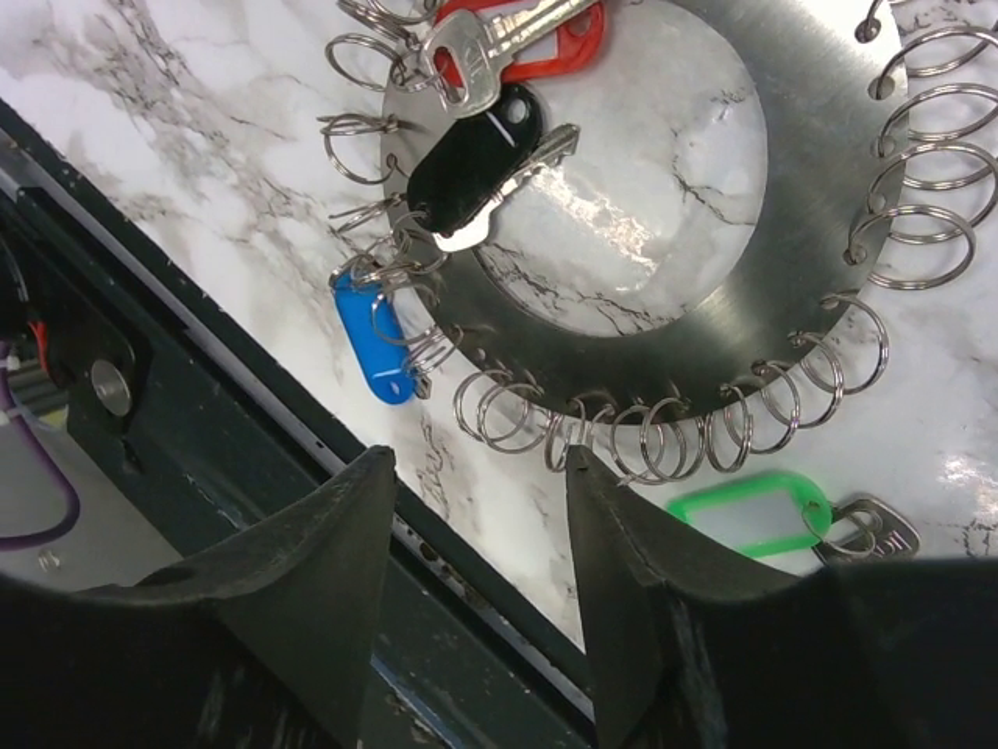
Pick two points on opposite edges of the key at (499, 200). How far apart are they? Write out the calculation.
Actual size ~ 5.3 cm
Edges: (444, 250), (579, 130)
Size in pixels = sqrt((579 - 444)**2 + (250 - 130)**2) = 181 px
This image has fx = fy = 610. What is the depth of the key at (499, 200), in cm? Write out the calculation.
Distance = focal length * actual size / size in pixels = 610 * 5.3 / 181 = 17.9 cm
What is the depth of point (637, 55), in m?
0.15
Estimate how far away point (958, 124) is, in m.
0.12
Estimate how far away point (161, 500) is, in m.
0.33
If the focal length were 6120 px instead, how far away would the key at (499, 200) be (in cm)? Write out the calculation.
Distance = focal length * actual size / size in pixels = 6120 * 5.3 / 181 = 179.2 cm
